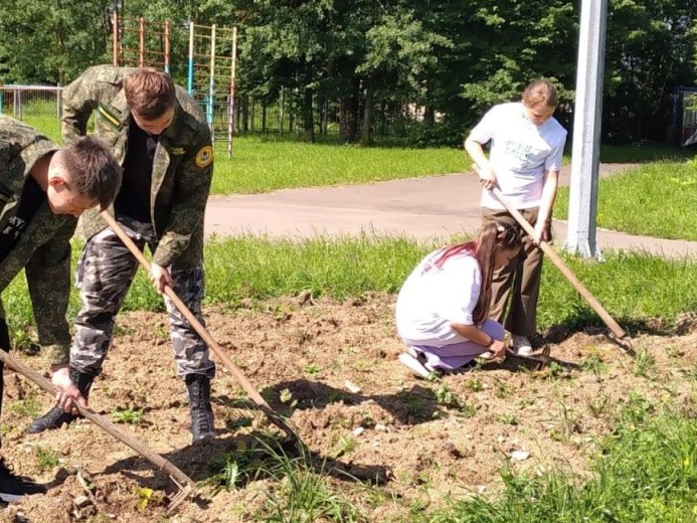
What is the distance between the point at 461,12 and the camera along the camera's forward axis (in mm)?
28921

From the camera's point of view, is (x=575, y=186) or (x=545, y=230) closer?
(x=545, y=230)

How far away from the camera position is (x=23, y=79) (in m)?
43.7

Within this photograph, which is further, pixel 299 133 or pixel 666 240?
pixel 299 133

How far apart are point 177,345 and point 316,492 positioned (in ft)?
3.75

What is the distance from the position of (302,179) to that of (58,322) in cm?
1293

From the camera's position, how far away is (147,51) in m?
26.8

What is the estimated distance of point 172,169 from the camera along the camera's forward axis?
13.1 feet

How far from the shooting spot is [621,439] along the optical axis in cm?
423

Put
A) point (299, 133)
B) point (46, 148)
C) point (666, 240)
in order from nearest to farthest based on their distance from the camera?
1. point (46, 148)
2. point (666, 240)
3. point (299, 133)

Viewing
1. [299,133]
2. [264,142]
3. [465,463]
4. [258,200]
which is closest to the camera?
[465,463]

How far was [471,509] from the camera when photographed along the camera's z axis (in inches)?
129

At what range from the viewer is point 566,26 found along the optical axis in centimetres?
2941

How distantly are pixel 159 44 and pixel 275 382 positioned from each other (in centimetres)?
2892

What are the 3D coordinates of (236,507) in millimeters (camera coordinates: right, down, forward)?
(-416, 914, 3446)

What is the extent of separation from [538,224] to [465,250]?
1.83 ft

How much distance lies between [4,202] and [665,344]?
4.31m

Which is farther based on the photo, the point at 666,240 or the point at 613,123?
the point at 613,123

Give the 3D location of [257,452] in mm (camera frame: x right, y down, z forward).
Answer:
(-378, 792, 3850)

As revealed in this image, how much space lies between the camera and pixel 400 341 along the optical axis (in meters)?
5.92

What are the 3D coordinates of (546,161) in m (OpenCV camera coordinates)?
(1.21, -0.61, 5.72)

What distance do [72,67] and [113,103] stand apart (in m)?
36.8

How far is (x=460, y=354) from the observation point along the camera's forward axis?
5.48m
